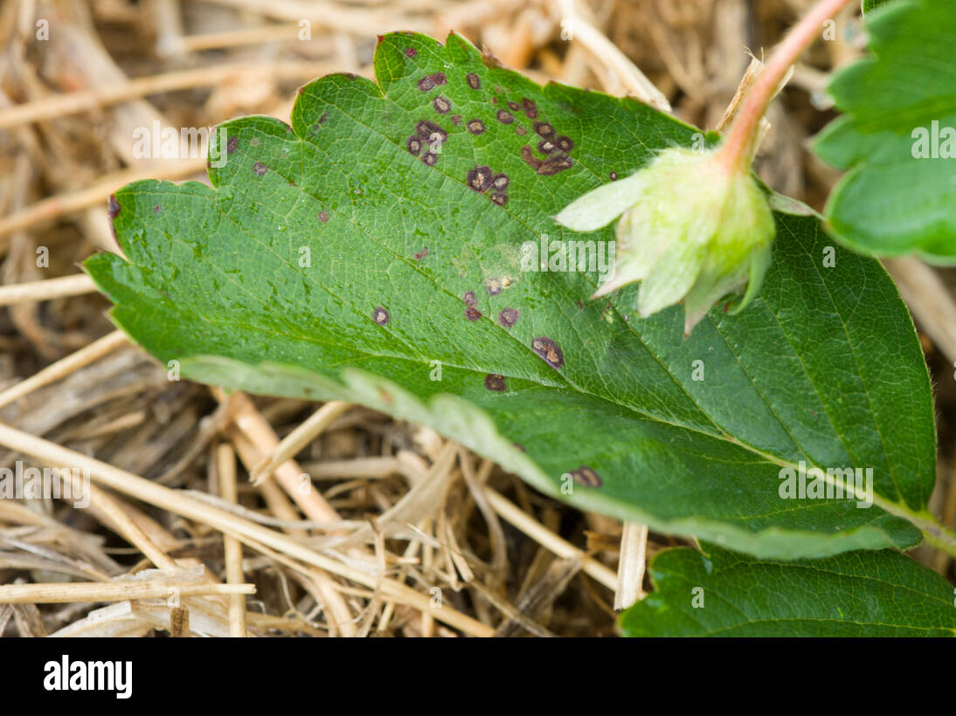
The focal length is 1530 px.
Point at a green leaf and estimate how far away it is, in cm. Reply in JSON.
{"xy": [512, 328], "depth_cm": 14.6}
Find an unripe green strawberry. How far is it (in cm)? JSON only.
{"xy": [682, 230], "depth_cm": 12.9}
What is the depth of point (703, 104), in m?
0.205
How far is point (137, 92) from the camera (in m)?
0.207
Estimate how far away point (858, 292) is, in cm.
14.7
